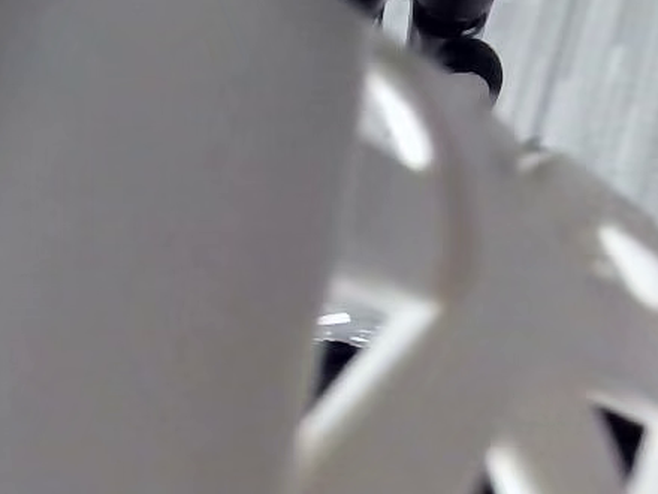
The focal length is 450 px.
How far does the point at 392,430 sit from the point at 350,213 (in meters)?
0.04

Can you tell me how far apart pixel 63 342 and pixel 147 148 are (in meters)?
0.03

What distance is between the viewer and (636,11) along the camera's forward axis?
0.85 metres

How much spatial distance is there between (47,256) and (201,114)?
32mm

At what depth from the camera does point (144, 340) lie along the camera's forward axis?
66mm

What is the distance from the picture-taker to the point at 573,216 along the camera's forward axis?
107 mm

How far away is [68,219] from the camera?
0.06 meters

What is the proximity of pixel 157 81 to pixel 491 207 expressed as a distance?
63 mm

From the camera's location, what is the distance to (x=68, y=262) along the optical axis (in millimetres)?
65

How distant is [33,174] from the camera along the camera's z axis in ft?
0.21

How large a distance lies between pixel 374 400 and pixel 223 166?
0.141 feet

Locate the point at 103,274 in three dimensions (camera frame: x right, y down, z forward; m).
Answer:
(-0.034, 0.004, 0.065)

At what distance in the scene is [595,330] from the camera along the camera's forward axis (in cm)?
9.9

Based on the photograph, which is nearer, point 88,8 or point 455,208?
point 88,8

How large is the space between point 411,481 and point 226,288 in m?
0.04

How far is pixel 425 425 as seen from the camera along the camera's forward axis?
0.231 ft

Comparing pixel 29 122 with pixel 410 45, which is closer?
pixel 29 122

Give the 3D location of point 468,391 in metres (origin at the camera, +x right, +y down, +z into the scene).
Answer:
(0.022, 0.023, 0.075)

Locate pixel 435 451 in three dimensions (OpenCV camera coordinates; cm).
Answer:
(1.6, 3.1, 7.0)

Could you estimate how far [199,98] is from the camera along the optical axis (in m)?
0.07

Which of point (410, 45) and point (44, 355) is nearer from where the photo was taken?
point (44, 355)
